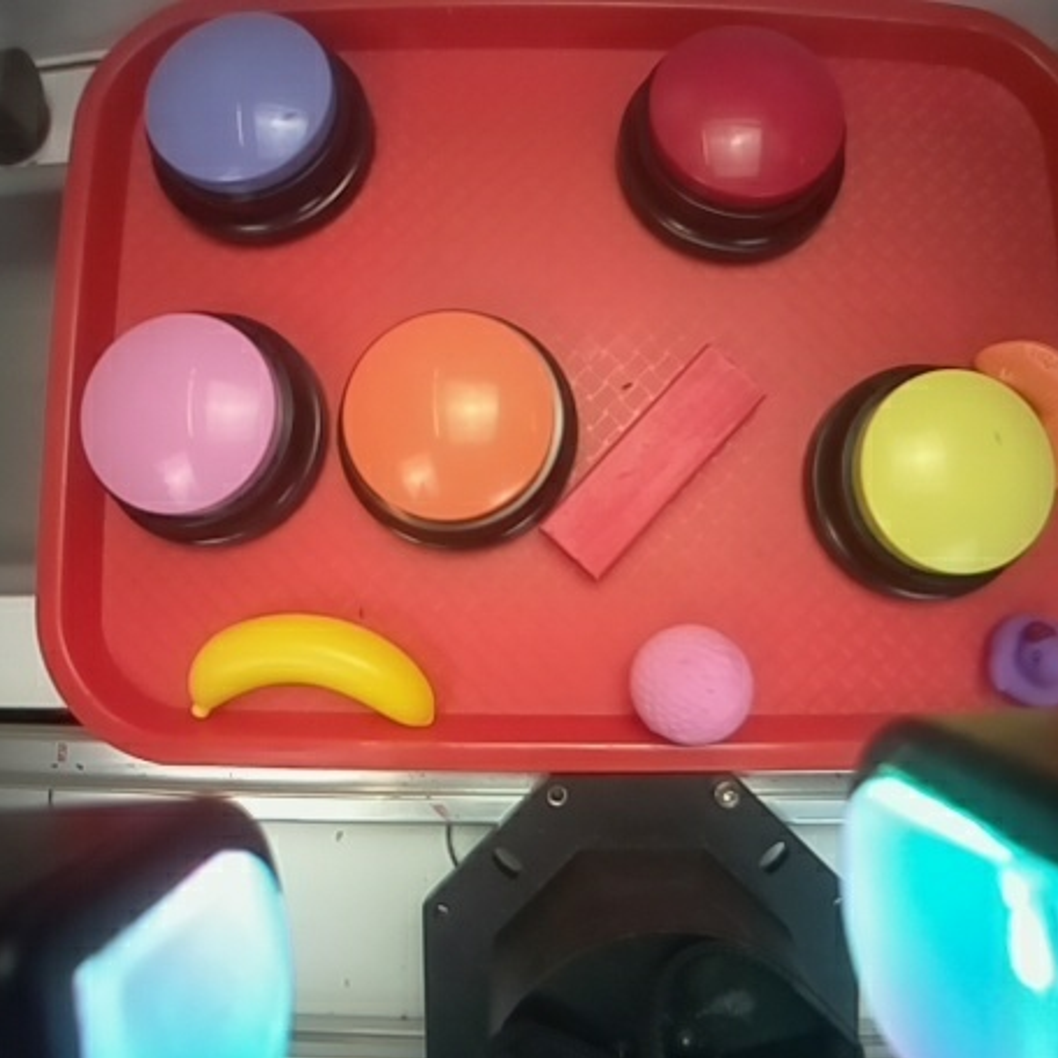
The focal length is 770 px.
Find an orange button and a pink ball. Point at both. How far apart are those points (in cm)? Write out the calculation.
Orange button: at (458, 418), depth ≈ 25.7 cm
Pink ball: at (692, 685), depth ≈ 26.1 cm
Offset across the image ≈ 12.0 cm
Depth offset = 26.1 − 25.7 = 0.4 cm
Straight-line distance = √(offset across the image² + depth offset²) = √(12.0² + 0.4²) = 12.0 cm
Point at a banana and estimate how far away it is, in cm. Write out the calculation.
Position in the image: (312, 667)
Opposite edges: (194, 663), (423, 673)
Apparent size = √((423 − 194)² + (673 − 663)²) = 229 px
Physical size ≈ 8.0 cm
Depth = focal length × physical size ÷ apparent size = 770 × 8.0 ÷ 229 = 26.9 cm
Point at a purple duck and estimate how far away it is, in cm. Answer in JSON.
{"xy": [1028, 657], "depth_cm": 28.1}
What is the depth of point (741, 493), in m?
0.290
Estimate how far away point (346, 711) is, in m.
0.278
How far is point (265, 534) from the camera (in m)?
0.284
